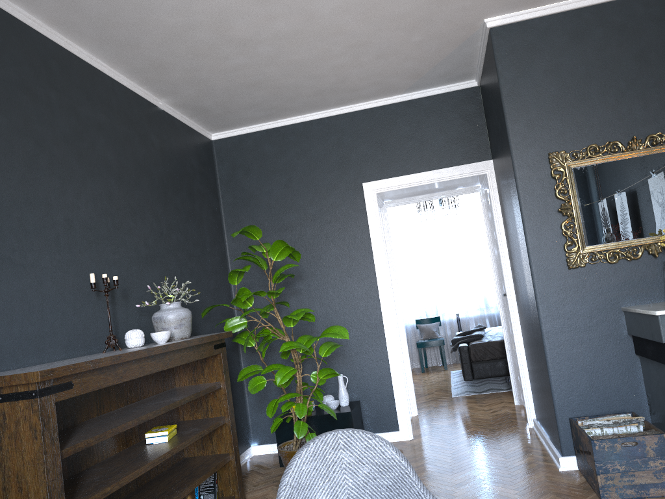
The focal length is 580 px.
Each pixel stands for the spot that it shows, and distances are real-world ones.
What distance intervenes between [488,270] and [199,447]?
648 cm

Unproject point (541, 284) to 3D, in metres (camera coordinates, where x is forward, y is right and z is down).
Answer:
(3.76, 1.37, 0.17)

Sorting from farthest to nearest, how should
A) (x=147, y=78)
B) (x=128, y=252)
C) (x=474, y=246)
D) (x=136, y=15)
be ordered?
(x=474, y=246) > (x=147, y=78) > (x=128, y=252) > (x=136, y=15)

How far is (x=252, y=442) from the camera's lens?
207 inches

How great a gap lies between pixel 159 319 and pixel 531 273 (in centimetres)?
239

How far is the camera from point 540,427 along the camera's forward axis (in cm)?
447

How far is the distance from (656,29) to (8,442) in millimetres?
4227

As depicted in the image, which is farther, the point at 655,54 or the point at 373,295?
the point at 373,295

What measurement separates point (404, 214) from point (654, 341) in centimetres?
650

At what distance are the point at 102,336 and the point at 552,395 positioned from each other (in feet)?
9.20

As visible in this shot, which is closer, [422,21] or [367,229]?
[422,21]

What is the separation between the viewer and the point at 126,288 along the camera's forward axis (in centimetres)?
361

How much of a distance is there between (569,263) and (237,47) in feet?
8.44

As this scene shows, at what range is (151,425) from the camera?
11.7 feet

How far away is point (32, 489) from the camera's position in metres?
2.10

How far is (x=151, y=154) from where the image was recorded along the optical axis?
4.22 metres

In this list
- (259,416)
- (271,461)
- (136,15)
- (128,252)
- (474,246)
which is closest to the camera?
(136,15)

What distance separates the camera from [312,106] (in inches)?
200

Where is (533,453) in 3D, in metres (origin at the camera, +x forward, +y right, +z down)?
(4.10, 1.43, 1.39)

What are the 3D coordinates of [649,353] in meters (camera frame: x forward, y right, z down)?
(3.38, 1.86, 0.56)

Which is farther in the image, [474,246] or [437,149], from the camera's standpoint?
[474,246]

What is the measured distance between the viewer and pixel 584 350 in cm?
369

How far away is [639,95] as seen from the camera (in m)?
3.70
